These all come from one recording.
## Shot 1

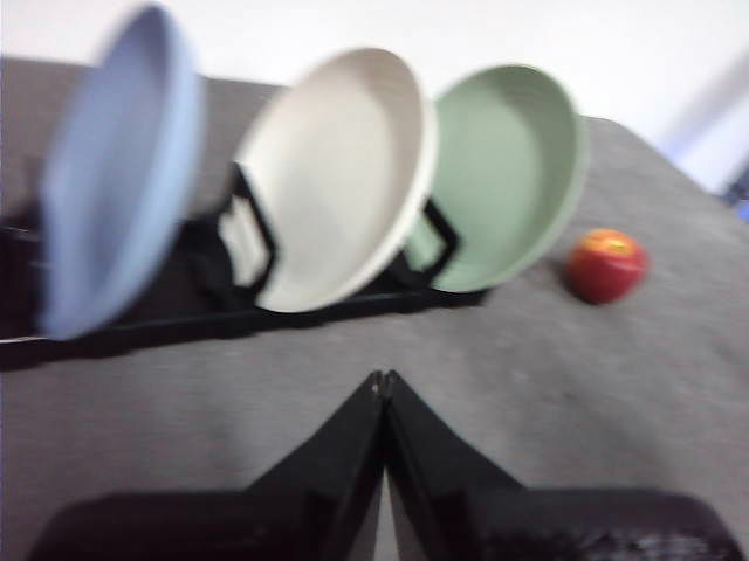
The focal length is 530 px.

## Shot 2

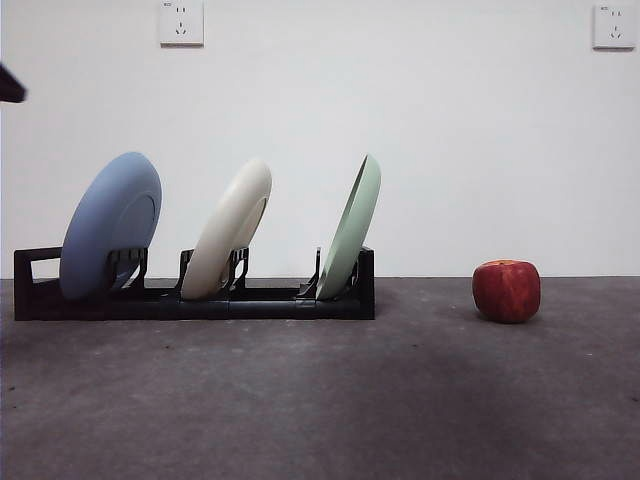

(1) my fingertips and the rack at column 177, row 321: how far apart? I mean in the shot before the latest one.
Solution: 0.263 m
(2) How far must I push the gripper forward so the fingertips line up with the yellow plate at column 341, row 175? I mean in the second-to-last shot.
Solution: 0.290 m
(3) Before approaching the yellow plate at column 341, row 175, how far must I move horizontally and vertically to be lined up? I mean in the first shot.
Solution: left by 0.032 m; up by 0.006 m
